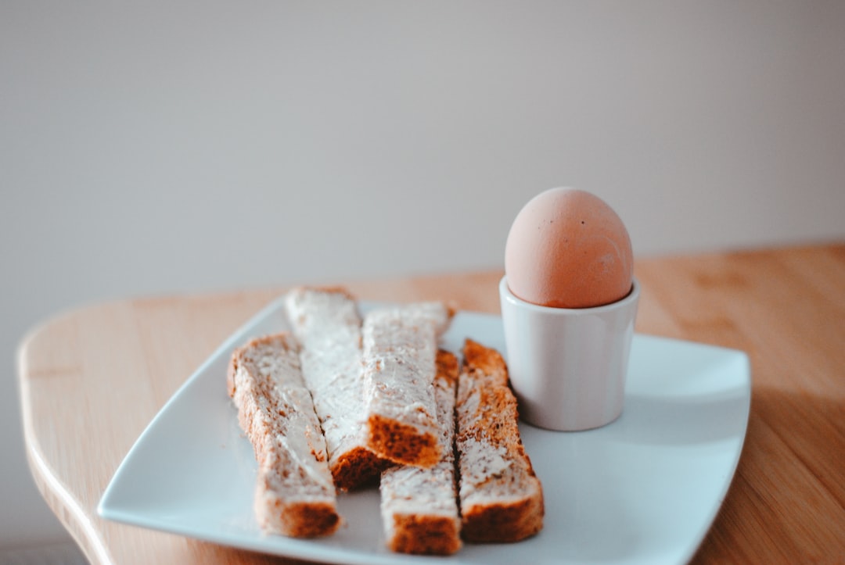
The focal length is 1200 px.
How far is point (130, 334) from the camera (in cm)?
53.2
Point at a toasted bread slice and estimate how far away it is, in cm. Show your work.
Pixel: (282, 438)
Edges: (257, 338), (307, 536)
Apparent size = √((307 - 257)² + (536 - 338)²) = 204 px
Actual size ≈ 6.7 cm
Depth = focal length · actual size / apparent size = 1200 · 6.7 / 204 = 39.4 cm
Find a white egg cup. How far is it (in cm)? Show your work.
Pixel: (568, 359)
Edges: (505, 277), (602, 424)
Apparent size = √((602 - 505)² + (424 - 277)²) = 176 px
Actual size ≈ 6.2 cm
Depth = focal length · actual size / apparent size = 1200 · 6.2 / 176 = 42.3 cm
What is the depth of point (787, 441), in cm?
42.9
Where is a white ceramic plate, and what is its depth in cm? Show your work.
Pixel: (580, 469)
Edges: (113, 479), (737, 453)
Apparent size = √((737 - 113)² + (479 - 453)²) = 625 px
Actual size ≈ 20.8 cm
Depth = focal length · actual size / apparent size = 1200 · 20.8 / 625 = 39.9 cm
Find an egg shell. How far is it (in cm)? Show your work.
Pixel: (569, 251)
Edges: (508, 236), (633, 268)
Apparent size = √((633 - 508)² + (268 - 236)²) = 129 px
Actual size ≈ 4.5 cm
Depth = focal length · actual size / apparent size = 1200 · 4.5 / 129 = 41.9 cm
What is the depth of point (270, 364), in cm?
44.8
